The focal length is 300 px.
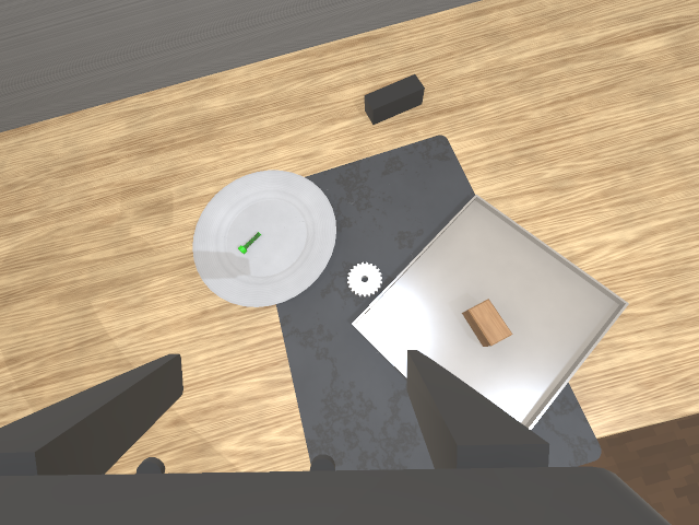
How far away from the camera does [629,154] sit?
42.1 cm

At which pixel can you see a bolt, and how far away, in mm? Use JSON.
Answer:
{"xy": [248, 243], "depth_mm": 420}

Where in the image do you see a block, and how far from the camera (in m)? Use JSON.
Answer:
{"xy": [486, 324], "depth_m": 0.338}

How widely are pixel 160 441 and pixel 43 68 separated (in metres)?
0.661

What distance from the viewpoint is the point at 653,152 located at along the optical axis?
419 mm

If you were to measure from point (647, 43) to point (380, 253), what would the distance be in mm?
550

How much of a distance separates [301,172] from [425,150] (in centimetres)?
19.1

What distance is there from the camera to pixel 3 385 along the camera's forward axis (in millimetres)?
405

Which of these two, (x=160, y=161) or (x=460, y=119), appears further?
(x=160, y=161)

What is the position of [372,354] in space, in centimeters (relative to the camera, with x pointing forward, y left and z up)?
(37.2, -2.9, -11.5)

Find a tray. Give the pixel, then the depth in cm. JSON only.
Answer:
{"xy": [522, 292], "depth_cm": 37.5}

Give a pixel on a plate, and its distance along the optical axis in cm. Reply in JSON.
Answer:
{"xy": [280, 246], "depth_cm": 42.3}

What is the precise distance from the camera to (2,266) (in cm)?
46.2

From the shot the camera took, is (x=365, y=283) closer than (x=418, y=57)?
Yes

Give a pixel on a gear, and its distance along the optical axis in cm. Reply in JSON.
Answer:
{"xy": [367, 286], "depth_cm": 39.0}

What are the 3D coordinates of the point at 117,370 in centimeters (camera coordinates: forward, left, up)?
(39.7, 30.8, -14.3)

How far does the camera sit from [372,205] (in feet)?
1.423

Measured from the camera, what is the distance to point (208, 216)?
1.439ft

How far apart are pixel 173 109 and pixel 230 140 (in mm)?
137

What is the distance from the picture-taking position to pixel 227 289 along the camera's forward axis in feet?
1.319

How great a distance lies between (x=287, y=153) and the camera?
0.476 meters

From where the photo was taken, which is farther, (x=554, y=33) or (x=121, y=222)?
(x=554, y=33)
